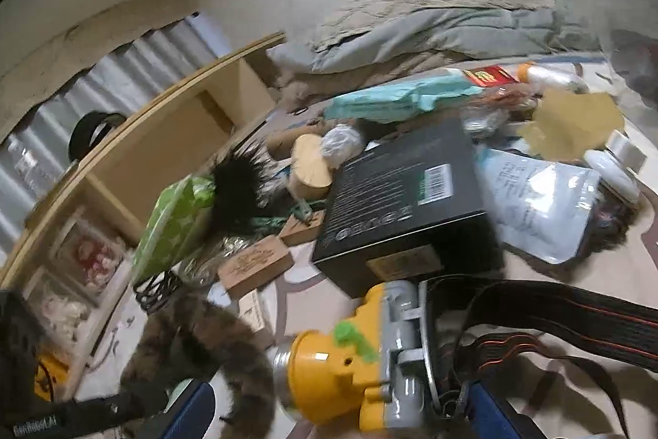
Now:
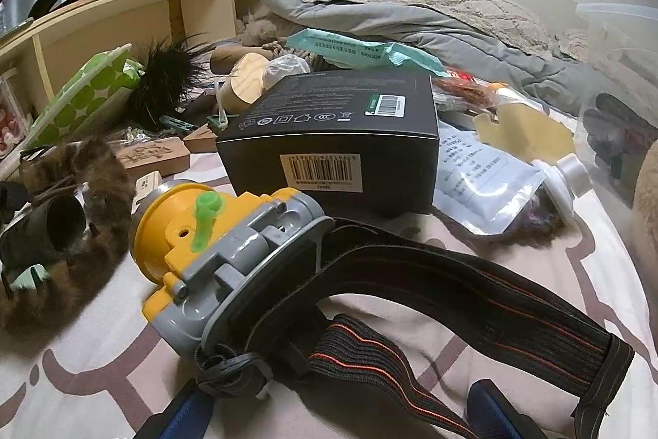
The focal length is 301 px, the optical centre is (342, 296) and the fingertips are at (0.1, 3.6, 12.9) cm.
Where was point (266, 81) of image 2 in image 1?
[327, 161]
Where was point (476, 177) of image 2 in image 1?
[538, 205]
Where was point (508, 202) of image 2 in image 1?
[573, 218]
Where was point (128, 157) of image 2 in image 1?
[236, 269]
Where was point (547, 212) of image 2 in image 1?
[614, 205]
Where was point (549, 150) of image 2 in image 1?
[596, 126]
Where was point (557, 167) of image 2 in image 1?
[608, 151]
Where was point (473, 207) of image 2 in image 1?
[544, 236]
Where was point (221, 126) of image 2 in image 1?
[307, 216]
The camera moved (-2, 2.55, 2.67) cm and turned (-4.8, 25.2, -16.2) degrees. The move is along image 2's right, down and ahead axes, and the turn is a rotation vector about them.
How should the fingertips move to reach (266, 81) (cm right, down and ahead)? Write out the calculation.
Same point in image 1: (327, 161)
Lens distortion: too large to triangulate
Depth by eye ≈ 21.9 cm
Right of the camera ≈ -7.0 cm
Down from the camera ≈ -19.9 cm
Offset = (right, down, depth) - fingertips = (-7.0, -19.9, 21.9) - (0.1, 3.6, 12.9) = (-7.1, -23.5, 9.0) cm
Would closing now pinch that exact spot? no
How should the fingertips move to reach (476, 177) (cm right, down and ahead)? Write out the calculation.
Same point in image 1: (538, 205)
Lens distortion: too large to triangulate
Depth by eye ≈ 15.2 cm
Right of the camera ≈ 7.8 cm
Down from the camera ≈ -6.9 cm
Offset = (right, down, depth) - fingertips = (7.8, -6.9, 15.2) - (0.1, 3.6, 12.9) = (7.7, -10.5, 2.3) cm
Would closing now pinch that exact spot? no
